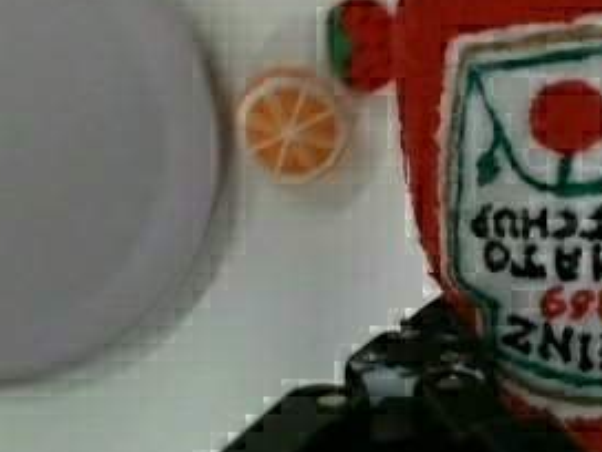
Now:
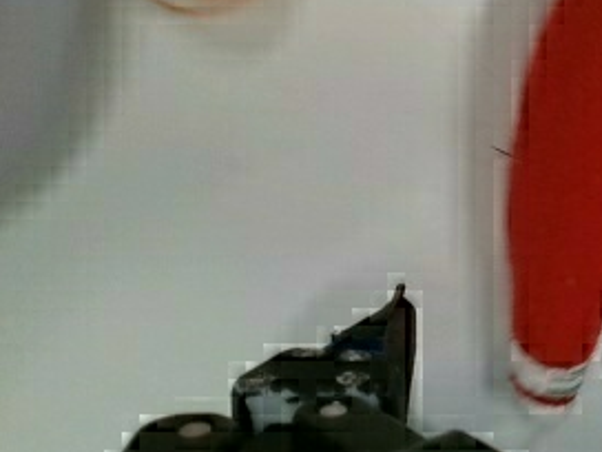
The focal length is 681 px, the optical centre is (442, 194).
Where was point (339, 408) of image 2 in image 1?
on the gripper
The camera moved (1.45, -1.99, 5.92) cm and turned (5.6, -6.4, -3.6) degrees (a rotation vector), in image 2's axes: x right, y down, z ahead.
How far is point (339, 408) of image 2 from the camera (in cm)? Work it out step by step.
In image 1: it moves with the camera, so can't triangulate
Depth by eye ≈ 10.1 cm
